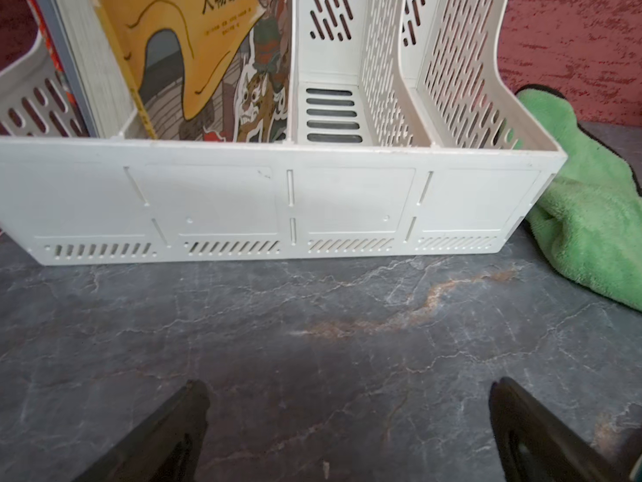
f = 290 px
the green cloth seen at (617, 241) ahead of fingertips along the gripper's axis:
12.7 cm
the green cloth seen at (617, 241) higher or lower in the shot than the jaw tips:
higher
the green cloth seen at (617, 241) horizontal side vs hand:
right
